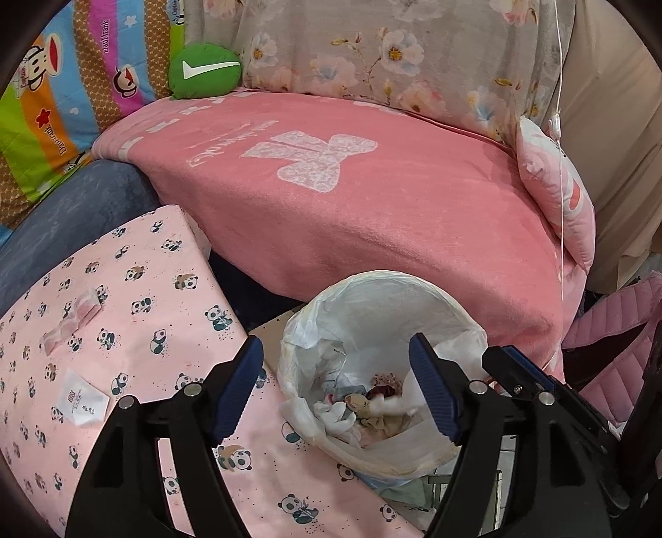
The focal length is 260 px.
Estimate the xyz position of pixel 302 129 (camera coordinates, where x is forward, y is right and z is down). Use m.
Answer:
(0.560, -0.085, -0.352)

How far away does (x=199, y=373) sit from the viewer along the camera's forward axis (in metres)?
0.228

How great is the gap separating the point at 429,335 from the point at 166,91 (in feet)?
4.437

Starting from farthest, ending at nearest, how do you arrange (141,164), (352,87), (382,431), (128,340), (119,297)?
1. (352,87)
2. (141,164)
3. (382,431)
4. (119,297)
5. (128,340)

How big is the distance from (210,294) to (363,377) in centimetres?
31.2

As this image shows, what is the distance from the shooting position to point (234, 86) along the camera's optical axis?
87.6cm

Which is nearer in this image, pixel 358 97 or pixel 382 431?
pixel 382 431

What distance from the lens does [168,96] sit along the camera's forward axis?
0.767 meters

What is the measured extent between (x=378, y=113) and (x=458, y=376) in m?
0.856

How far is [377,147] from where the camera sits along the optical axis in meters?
0.529

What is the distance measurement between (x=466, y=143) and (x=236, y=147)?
0.661 meters

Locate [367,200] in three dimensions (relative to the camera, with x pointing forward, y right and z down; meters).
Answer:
(0.390, 0.048, -0.112)

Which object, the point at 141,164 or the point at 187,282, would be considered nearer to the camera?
the point at 187,282

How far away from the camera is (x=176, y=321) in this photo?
261 mm

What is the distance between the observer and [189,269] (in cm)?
31.4

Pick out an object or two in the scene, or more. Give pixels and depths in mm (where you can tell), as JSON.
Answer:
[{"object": "green cushion", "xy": [205, 70], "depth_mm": 736}, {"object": "white liner", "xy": [384, 275], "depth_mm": 328}, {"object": "clear wrapper", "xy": [74, 319]}, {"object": "white paper slip", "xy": [81, 401]}, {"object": "pink blanket", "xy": [372, 207], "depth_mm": 381}, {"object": "hanging white cable", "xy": [560, 186]}]

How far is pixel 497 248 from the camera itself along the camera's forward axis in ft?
1.192

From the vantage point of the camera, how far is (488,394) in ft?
0.241
